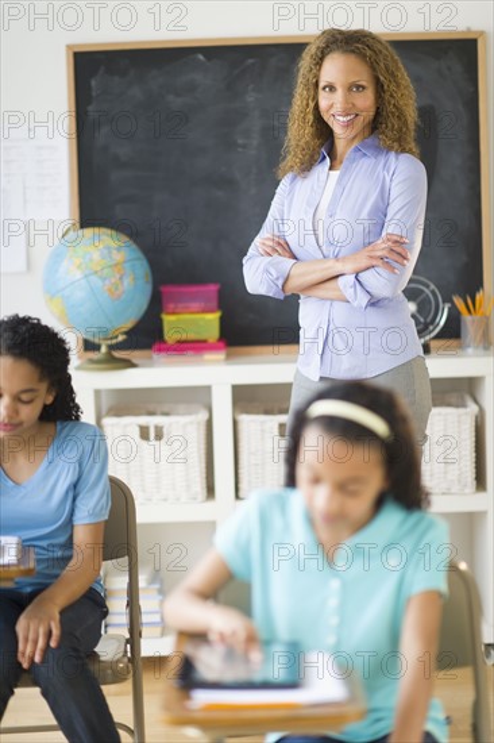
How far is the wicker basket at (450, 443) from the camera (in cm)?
342.8
